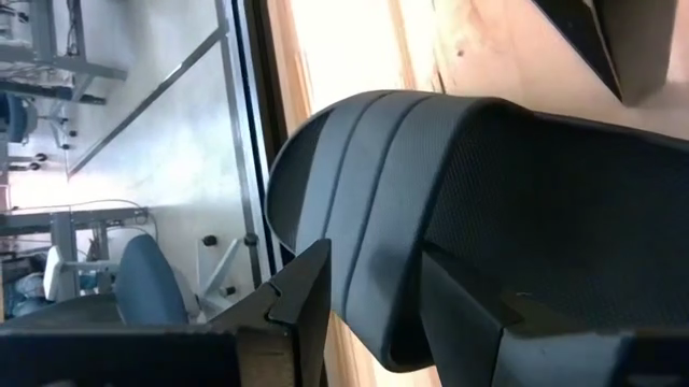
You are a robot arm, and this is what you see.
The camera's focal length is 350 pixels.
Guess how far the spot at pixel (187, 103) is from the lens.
85.0 in

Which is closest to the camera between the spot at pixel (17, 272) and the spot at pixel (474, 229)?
the spot at pixel (474, 229)

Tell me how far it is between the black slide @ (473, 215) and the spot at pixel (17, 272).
128.3 in

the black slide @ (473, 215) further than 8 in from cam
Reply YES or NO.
NO

